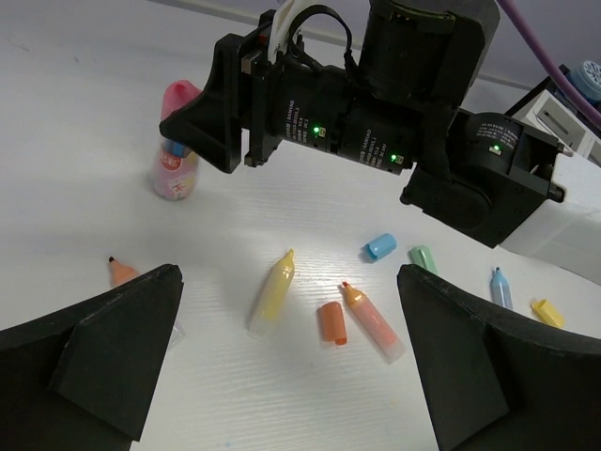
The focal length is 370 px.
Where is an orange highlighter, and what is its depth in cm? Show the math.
Location: (366, 312)
Edges: (343, 282), (399, 356)
Size in pixels = sqrt((399 - 343)**2 + (356 - 282)**2) = 93 px
Real size ~ 10.3 cm
Depth = focal length * real size / size in pixels = 370 * 10.3 / 93 = 41.0 cm
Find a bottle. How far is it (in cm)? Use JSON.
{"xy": [174, 176], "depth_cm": 35.5}
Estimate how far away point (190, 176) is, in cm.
36.4
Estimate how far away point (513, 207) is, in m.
0.224
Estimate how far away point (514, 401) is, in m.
0.069
